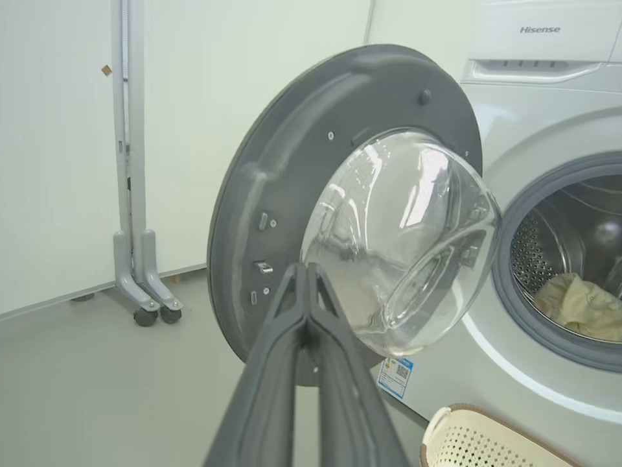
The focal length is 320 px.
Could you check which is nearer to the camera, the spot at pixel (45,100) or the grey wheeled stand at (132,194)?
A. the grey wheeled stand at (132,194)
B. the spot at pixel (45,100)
B
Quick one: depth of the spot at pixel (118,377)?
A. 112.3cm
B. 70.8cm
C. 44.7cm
B
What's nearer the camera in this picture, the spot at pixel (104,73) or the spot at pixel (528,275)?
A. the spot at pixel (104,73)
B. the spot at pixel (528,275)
B
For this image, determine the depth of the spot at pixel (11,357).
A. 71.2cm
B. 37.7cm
A
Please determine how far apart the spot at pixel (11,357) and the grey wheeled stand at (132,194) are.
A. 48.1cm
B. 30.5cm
A
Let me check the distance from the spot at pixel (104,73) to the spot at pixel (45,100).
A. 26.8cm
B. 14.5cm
B
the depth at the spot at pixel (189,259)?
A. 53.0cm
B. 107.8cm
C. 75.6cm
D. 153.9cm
B
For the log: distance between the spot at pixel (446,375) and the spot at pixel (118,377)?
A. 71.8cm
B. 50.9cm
A
